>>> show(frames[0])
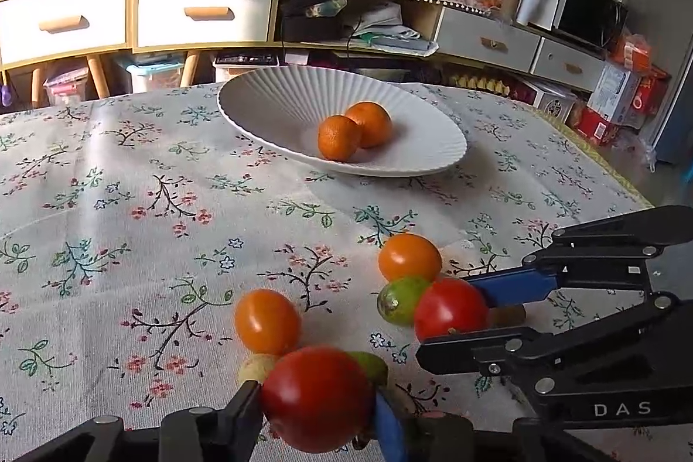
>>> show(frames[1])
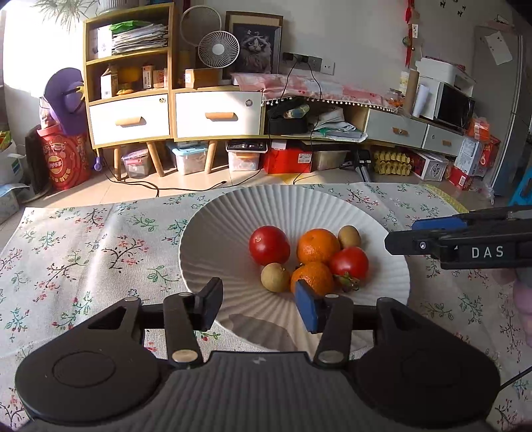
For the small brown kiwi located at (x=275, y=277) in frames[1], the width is 2.4 cm.
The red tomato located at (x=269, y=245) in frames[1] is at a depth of 21.7 cm.
